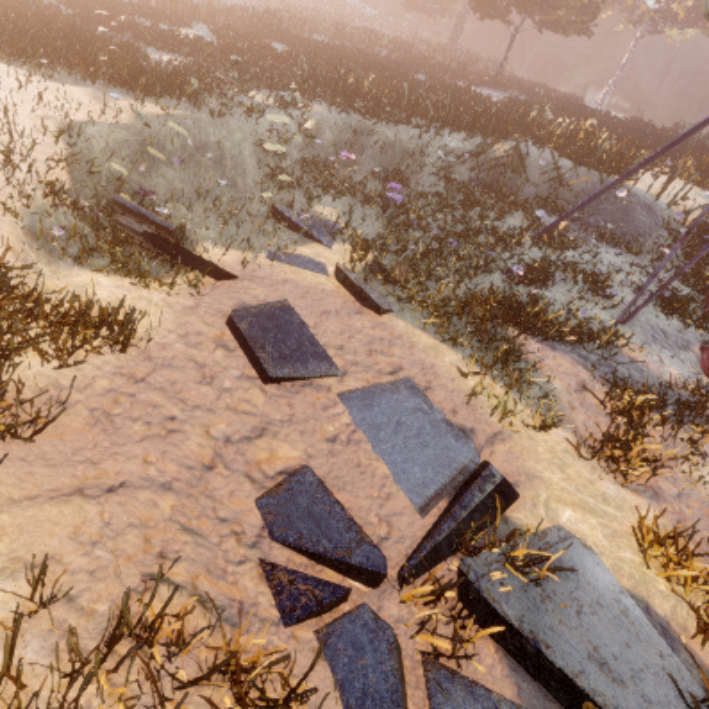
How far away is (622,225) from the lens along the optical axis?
1606 cm

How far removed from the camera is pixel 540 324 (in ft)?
30.9

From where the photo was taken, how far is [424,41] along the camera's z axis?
4506 centimetres

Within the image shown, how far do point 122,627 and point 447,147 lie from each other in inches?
612

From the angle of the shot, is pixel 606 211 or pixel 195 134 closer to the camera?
pixel 195 134

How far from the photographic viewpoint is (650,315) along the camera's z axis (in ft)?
38.7

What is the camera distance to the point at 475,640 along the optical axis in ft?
15.4

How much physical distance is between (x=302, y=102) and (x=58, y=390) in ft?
38.1

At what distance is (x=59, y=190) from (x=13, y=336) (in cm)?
349

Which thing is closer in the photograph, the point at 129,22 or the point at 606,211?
the point at 606,211

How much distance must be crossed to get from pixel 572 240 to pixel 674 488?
8.17 meters

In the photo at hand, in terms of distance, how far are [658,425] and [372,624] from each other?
5496 millimetres

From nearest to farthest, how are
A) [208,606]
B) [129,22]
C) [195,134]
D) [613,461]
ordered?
1. [208,606]
2. [613,461]
3. [195,134]
4. [129,22]

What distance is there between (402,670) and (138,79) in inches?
460

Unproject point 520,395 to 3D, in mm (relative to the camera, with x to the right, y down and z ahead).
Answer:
(2009, 477, 7563)

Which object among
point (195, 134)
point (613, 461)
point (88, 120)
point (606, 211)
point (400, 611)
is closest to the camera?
point (400, 611)

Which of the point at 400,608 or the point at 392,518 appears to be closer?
the point at 400,608

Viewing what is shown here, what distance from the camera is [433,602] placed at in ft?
15.3

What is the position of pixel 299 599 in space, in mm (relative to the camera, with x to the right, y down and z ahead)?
(-434, 1778, 4328)

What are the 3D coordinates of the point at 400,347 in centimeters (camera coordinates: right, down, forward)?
(58, -12, 795)

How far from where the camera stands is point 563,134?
2049 cm

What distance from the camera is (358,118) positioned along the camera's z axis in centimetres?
1557

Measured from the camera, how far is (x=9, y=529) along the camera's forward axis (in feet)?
12.2
